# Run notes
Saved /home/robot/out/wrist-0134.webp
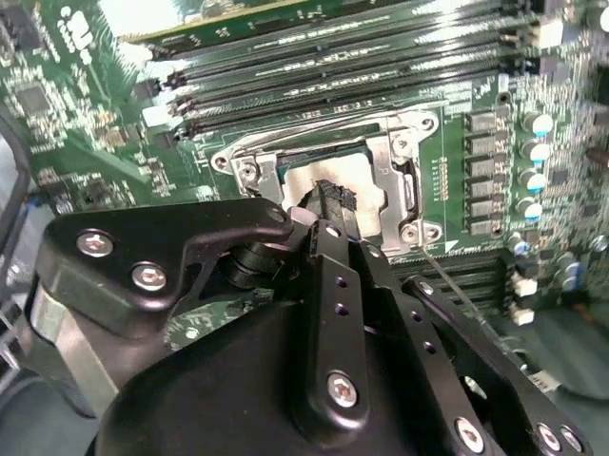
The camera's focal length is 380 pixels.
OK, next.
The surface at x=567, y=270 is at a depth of 189 mm.
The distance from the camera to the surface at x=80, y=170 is 182 mm.
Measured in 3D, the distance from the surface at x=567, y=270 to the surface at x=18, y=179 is 264 mm.
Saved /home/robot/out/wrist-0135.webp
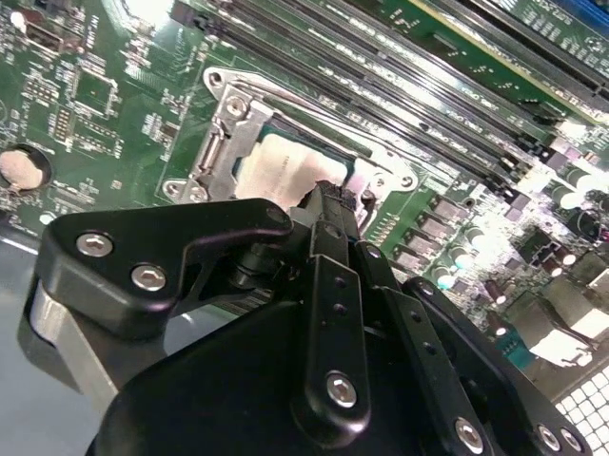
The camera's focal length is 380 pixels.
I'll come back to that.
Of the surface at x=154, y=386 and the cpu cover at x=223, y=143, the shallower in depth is the surface at x=154, y=386.
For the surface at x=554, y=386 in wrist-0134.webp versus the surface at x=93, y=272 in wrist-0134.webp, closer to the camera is the surface at x=93, y=272 in wrist-0134.webp.
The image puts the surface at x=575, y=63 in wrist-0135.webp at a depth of 138 mm.
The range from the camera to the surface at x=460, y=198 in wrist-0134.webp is 180 mm.
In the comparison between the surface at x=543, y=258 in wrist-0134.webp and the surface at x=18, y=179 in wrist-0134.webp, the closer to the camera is the surface at x=18, y=179 in wrist-0134.webp.
